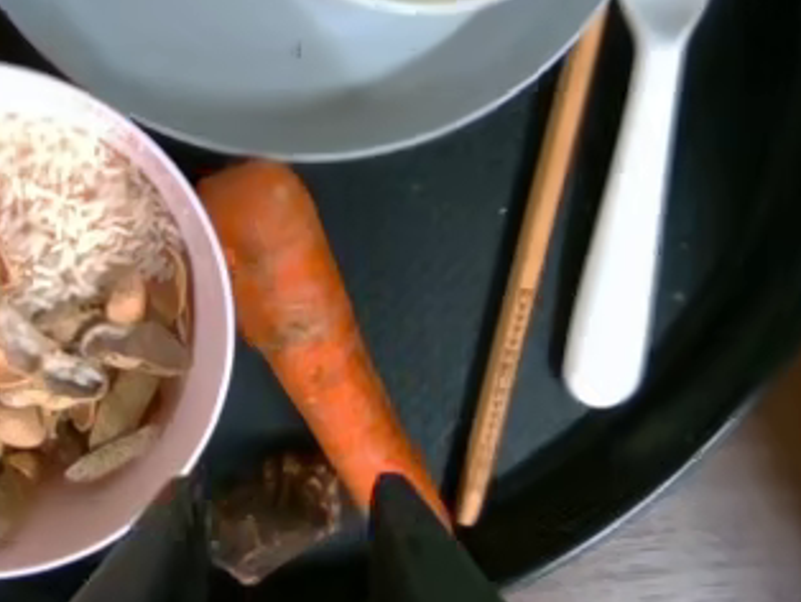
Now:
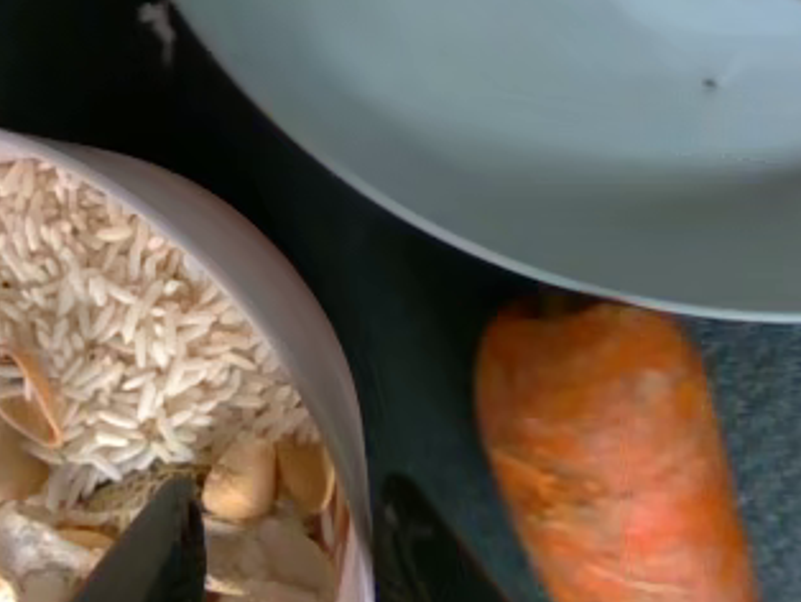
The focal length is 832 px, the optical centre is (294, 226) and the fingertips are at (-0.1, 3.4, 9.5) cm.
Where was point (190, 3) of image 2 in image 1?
[16, 17]
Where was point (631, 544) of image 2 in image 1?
[279, 281]
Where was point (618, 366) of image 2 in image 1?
[261, 184]
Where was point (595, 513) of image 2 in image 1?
[258, 266]
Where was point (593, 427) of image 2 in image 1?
[250, 216]
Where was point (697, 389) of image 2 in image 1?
[303, 195]
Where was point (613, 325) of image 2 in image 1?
[258, 168]
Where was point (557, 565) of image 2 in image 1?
[248, 307]
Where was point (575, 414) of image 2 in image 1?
[240, 211]
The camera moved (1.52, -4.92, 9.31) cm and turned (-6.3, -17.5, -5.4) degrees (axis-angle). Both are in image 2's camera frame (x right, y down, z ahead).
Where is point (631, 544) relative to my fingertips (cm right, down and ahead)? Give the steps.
In image 1: (279, 281)
Lens distortion: small
With the camera's turn undone = (279, 281) rotated by (6.3, 17.5, 5.4) degrees = (539, 200)
Parallax in y = 200 - 544 = -344 px
Pixels from centre = 200 - 226 = -26 px
Depth = (focal length * move down - pixels from centre * move ahead) / parallax = (832 * (-4.92) - (-26) * 9.31) / (-344) = (-4093.44 - (-242.06)) / (-344) = -3851.38 / (-344) = 11.2 cm
Right of the camera = (x - centre x) * depth / focal length = (631 - 294) * 11.2 / 832 = 4.5 cm
Down from the camera = (y - centre y) * depth / focal length = (544 - 226) * 11.2 / 832 = 4.3 cm
Offset = (right, down, depth) - fingertips = (4.5, 4.3, 11.2) - (-0.1, 3.4, 9.5) = (4.6, 0.9, 1.7) cm
Between the fingers? maybe
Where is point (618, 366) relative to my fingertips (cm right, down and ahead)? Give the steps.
In image 1: (261, 184)
Lens distortion: small
With the camera's turn undone = (261, 184) rotated by (6.3, 17.5, 5.4) degrees = (530, 97)
Parallax in y = 97 - 366 = -269 px
Pixels from centre = 97 - 226 = -129 px
Depth = (focal length * move down - pixels from centre * move ahead) / parallax = (832 * (-4.92) - (-129) * 9.31) / (-269) = (-4093.44 - (-1200.99)) / (-269) = -2892.45 / (-269) = 10.8 cm
Right of the camera = (x - centre x) * depth / focal length = (618 - 294) * 10.8 / 832 = 4.2 cm
Down from the camera = (y - centre y) * depth / focal length = (366 - 226) * 10.8 / 832 = 1.8 cm
Offset = (right, down, depth) - fingertips = (4.2, 1.8, 10.8) - (-0.1, 3.4, 9.5) = (4.3, -1.6, 1.3) cm
Between the fingers? no
